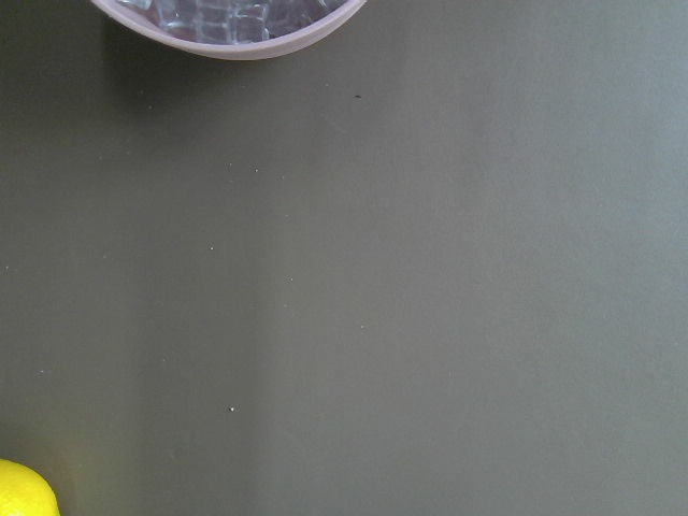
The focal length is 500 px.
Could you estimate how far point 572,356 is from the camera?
349mm

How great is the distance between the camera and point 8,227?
348 mm

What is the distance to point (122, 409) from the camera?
0.358 metres

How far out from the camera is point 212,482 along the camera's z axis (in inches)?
14.22

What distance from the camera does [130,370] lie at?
1.166 feet

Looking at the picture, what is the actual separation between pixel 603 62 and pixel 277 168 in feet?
0.755

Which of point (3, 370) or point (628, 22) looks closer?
point (628, 22)

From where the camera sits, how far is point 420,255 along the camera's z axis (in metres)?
0.345

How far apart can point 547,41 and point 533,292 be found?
170 millimetres

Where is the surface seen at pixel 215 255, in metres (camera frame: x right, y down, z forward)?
(-0.091, -0.001, 0.348)

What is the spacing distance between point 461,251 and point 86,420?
0.295 meters

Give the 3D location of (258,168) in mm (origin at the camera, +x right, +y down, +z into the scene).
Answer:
(-60, -61, 342)

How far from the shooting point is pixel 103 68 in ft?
1.110

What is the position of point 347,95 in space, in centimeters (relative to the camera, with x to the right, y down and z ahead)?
(0.2, -10.9, 33.7)

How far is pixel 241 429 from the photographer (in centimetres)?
35.8

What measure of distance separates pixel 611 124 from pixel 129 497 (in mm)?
431

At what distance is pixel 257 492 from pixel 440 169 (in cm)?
26.6

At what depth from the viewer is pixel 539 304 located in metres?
0.346

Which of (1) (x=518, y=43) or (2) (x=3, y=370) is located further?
(2) (x=3, y=370)

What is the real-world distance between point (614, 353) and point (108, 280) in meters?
0.359
